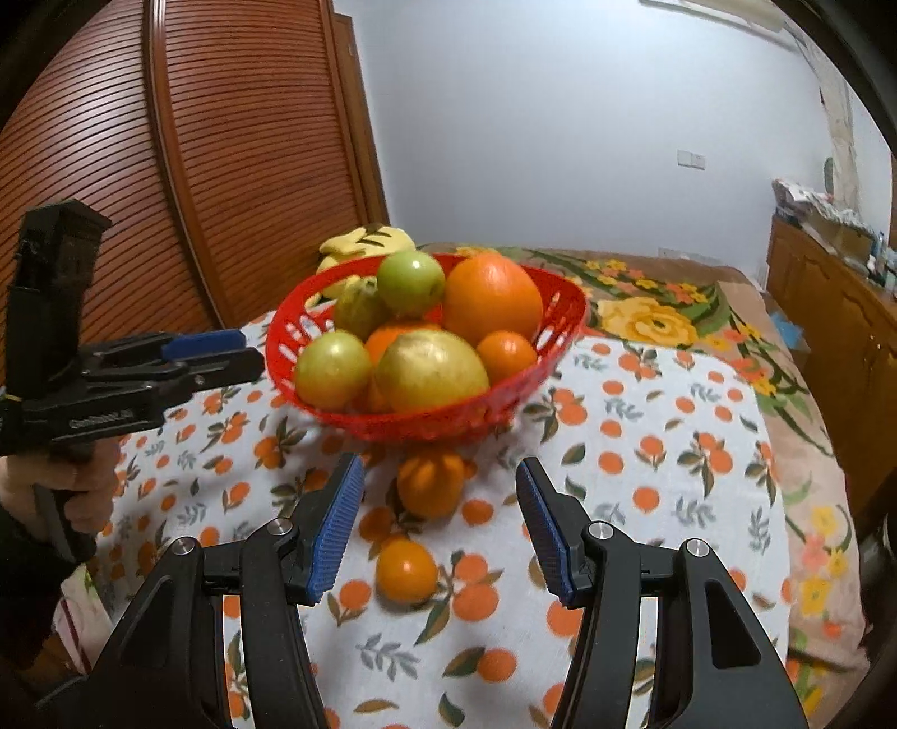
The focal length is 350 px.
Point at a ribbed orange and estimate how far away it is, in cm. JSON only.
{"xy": [430, 485], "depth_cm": 19.2}
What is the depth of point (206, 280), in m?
0.714
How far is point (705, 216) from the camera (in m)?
1.382
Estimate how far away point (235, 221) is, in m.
0.755
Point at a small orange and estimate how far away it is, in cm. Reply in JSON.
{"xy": [405, 571], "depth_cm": 16.1}
